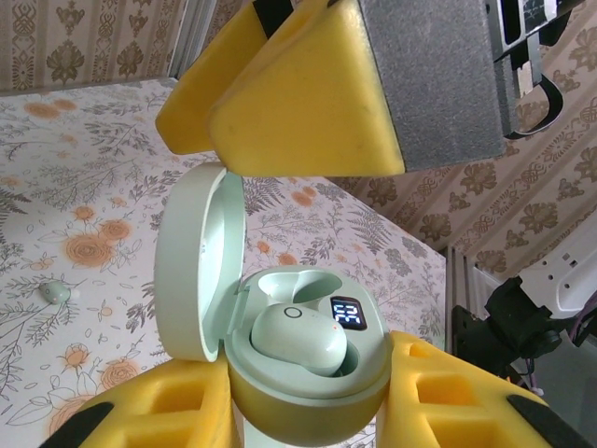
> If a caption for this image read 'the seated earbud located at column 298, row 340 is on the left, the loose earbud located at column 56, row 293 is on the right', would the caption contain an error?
yes
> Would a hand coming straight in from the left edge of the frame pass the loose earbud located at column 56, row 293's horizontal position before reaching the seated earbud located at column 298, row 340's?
yes
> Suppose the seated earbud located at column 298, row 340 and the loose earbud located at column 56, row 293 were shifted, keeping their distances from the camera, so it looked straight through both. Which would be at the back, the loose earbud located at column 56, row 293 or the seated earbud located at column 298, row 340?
the loose earbud
